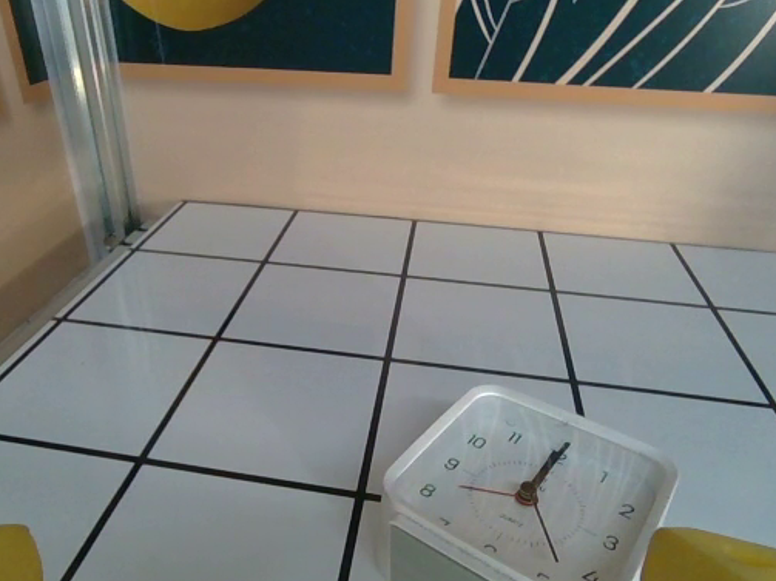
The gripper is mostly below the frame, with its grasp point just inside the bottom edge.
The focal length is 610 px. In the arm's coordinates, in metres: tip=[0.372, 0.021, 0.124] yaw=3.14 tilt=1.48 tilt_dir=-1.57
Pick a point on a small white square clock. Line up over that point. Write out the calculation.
Small white square clock: pixel (534, 518)
Going straight down, the gripper lands: below the picture
Error right in the picture ~ 0.069 m
Error up in the picture ~ 0.081 m
Picture right, in the arm's axes = (cos(yaw), sin(yaw)) = (cos(3.14), sin(3.14)) = (-1.000, 0.002)
Picture up, in the arm's axes = (-sin(yaw), cos(yaw)) = (-0.002, -1.000)
Move = error right * picture right + error up * picture up = 0.069 * (-1.000, 0.002) + 0.081 * (-0.002, -1.000) = (-0.069, -0.081) m
Goal = tip + move = (0.372, 0.021) + (-0.069, -0.081) = (0.303, -0.060) m
Distance to move = sqrt((-0.069)**2 + (-0.081)**2) = 0.106 m
Lined up before moving (within 0.02 m)? 0.106 >= 0.02, so no
